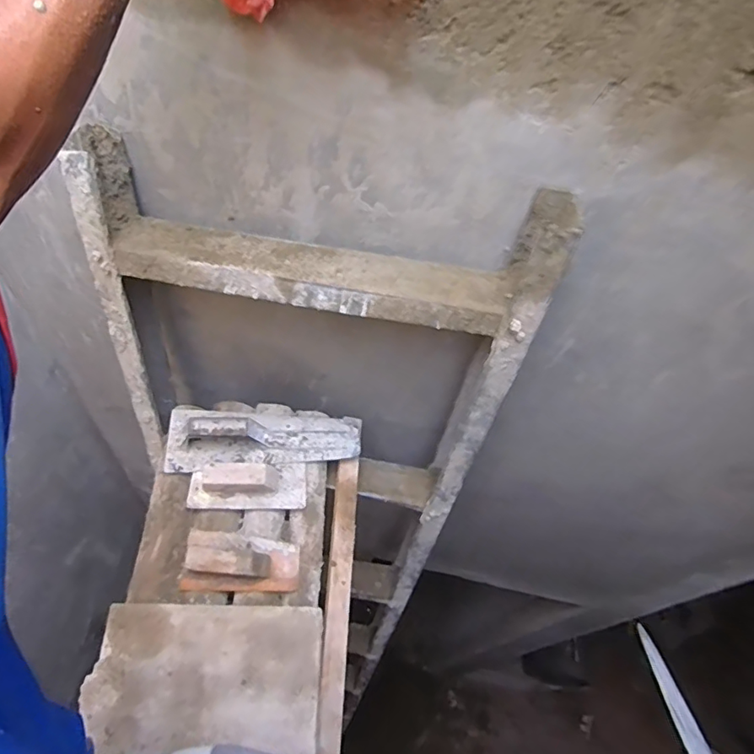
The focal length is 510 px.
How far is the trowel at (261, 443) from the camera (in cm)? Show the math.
Opposite edges: (167, 439), (361, 439)
Physical size ~ 29.6 cm
Size in the image = 361 - 167 = 194 px
Depth = focal length * physical size / size in the image = 510 * 29.6 / 194 = 77.8 cm
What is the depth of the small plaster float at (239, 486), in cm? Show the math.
Opposite edges: (188, 487), (306, 487)
Physical size ~ 17.4 cm
Size in the image = 306 - 188 = 118 px
Depth = focal length * physical size / size in the image = 510 * 17.4 / 118 = 75.2 cm
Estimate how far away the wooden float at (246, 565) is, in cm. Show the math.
Opposite edges: (184, 559), (299, 567)
Physical size ~ 16.0 cm
Size in the image = sqrt((299 - 184)**2 + (567 - 559)**2) = 115 px
Depth = focal length * physical size / size in the image = 510 * 16.0 / 115 = 71.0 cm
